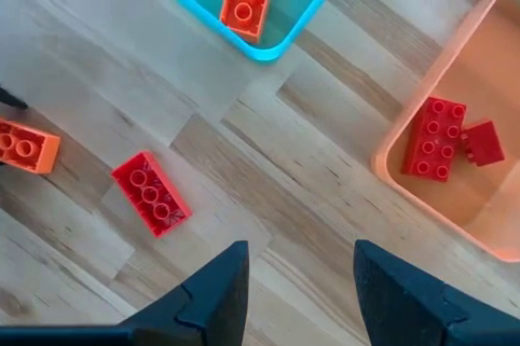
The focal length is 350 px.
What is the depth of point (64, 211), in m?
0.302
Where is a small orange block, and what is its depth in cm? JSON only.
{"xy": [0, 139], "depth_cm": 27.7}
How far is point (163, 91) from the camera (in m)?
0.295
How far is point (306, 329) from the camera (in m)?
0.313
